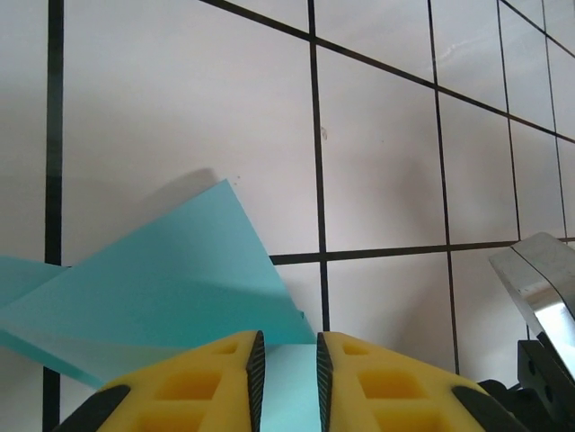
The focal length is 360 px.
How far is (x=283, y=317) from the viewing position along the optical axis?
5.40 inches

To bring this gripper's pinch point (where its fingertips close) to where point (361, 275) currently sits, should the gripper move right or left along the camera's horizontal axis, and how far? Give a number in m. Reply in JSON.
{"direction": "right", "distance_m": 0.034}

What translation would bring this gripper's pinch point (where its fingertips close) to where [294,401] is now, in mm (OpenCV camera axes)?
(2, 39, 47)

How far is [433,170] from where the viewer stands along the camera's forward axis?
0.211 metres

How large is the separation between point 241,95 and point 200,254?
0.063 metres

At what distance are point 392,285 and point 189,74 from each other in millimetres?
134

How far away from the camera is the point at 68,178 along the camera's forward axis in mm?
103

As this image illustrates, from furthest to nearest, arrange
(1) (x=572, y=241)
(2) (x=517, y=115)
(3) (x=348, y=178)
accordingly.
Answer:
(1) (x=572, y=241) > (2) (x=517, y=115) > (3) (x=348, y=178)

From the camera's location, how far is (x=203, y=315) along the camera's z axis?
0.121 m

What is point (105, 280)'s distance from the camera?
0.345 ft

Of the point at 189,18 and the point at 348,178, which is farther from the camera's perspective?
the point at 348,178

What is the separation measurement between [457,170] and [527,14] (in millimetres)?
212

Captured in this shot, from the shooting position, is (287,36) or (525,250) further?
(287,36)

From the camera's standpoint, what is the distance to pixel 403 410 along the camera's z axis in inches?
2.30

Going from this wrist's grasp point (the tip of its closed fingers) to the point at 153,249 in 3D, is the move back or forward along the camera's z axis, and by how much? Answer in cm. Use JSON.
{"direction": "forward", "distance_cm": 2.0}

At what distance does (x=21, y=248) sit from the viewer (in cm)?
9.5

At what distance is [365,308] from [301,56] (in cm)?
11.9

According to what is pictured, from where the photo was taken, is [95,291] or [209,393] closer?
[209,393]

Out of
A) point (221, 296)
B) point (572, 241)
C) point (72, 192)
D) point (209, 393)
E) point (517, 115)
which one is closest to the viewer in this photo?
point (209, 393)

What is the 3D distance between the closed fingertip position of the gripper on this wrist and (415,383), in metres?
0.035

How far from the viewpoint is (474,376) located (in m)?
0.218

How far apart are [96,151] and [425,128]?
0.177 meters

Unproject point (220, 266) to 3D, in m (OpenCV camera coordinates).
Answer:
(-0.023, 0.017, 0.126)

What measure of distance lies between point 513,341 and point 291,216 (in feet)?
0.687

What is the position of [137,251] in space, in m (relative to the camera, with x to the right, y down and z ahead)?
(-0.046, 0.010, 0.111)

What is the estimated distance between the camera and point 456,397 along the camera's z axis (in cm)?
6.1

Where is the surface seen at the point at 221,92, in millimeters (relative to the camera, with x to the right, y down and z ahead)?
(-24, -47, 134)
